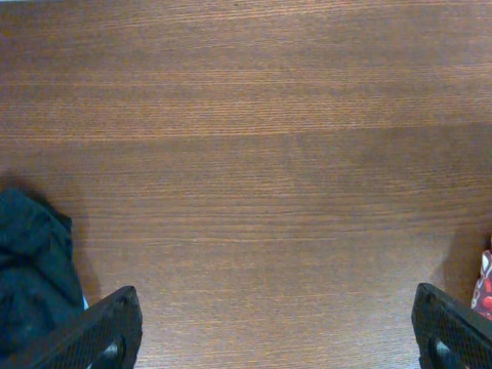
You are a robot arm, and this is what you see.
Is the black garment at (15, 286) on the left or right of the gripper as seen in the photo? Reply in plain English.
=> Compared with the jaws, the black garment is off to the left.
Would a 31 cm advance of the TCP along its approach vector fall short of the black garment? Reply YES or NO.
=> NO
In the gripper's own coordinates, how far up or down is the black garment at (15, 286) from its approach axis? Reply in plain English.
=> The up/down move of the end effector in its own frame that lines it up with the black garment at (15, 286) is 13.7 cm down.
